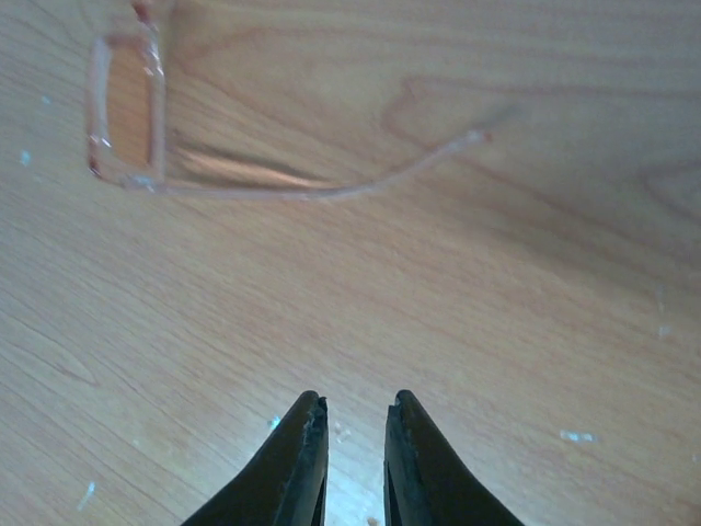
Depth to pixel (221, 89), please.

7.6 in

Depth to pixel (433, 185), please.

6.3 in

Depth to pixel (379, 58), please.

6.6 in

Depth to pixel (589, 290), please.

5.6 in

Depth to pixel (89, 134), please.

8.7 in

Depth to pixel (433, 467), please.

2.4 in

